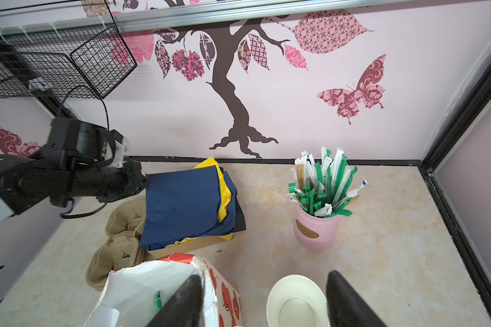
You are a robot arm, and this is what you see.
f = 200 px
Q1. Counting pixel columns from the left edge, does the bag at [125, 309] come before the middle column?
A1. Yes

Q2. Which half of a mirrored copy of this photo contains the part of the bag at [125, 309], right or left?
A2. Right

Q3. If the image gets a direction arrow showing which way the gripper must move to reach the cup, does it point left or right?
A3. Right

